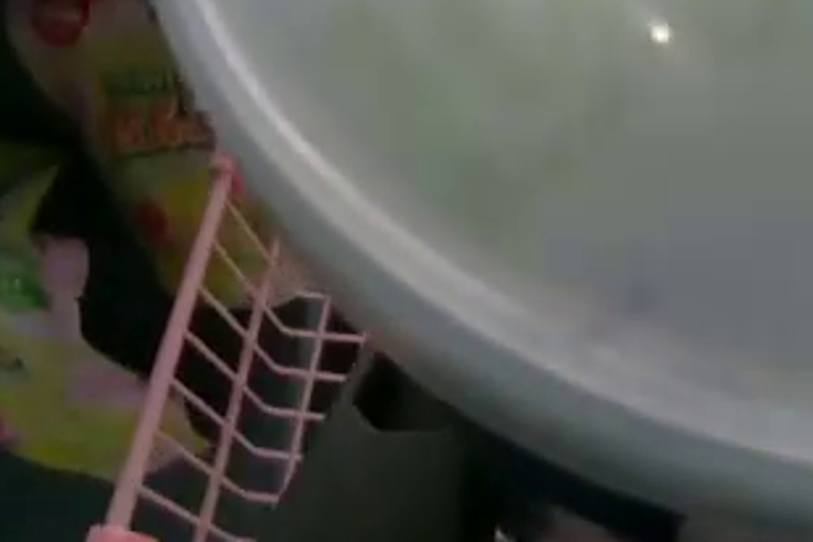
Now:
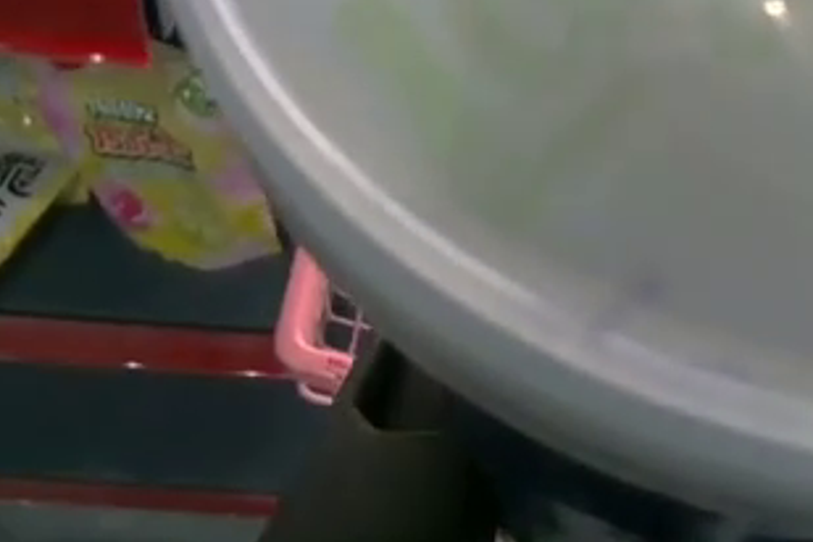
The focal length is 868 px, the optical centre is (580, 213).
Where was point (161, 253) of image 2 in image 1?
[60, 467]
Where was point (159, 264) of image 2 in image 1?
[56, 482]
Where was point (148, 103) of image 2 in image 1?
out of view
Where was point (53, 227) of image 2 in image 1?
out of view
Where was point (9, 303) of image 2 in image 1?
out of view
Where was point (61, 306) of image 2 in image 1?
out of view
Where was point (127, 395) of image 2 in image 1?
out of view
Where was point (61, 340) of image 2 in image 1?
out of view
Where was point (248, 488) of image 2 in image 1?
out of view
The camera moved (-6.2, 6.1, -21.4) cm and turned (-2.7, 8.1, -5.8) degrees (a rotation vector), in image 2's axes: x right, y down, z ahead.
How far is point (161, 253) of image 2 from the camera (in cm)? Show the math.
Same point in image 1: (60, 467)
Lens distortion: small
Without the rotation = (60, 467) rotated by (2.7, -8.1, 5.8) degrees = (-140, 382)
Parallax in x = -140 − 161 = -301 px
Pixels from centre = -140 − 580 = -720 px
Depth = (focal length × move right − pixels from centre × move ahead) / parallax = (868 × (-6.2) − (-720) × (-21.4)) / (-301) = (-5381.6 − 15408) / (-301) = -20789.6 / (-301) = 69.1 cm
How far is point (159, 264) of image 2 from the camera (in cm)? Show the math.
Same point in image 1: (56, 482)
Lens distortion: small
Without the rotation = (56, 482) rotated by (2.7, -8.1, 5.8) degrees = (-146, 398)
Parallax in x = -146 − 159 = -305 px
Pixels from centre = -146 − 580 = -726 px
Depth = (focal length × move right − pixels from centre × move ahead) / parallax = (868 × (-6.2) − (-726) × (-21.4)) / (-305) = (-5381.6 − 15536.4) / (-305) = -20918 / (-305) = 68.6 cm
